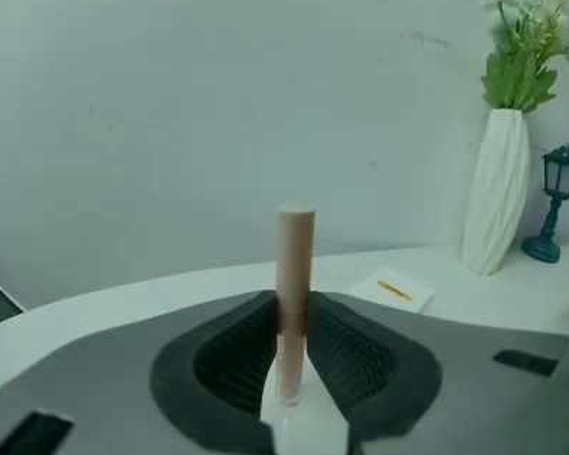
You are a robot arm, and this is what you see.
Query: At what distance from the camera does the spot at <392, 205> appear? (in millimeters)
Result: Roughly 299 mm from the viewpoint.
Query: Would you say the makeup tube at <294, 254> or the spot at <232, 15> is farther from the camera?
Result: That would be the spot at <232, 15>.
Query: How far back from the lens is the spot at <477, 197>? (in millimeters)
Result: I'd estimate 217 mm.
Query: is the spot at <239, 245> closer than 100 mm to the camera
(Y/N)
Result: N
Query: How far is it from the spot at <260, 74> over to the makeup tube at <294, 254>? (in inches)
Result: Estimated: 10.5 in.
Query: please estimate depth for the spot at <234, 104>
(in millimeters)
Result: Looks like 271 mm.
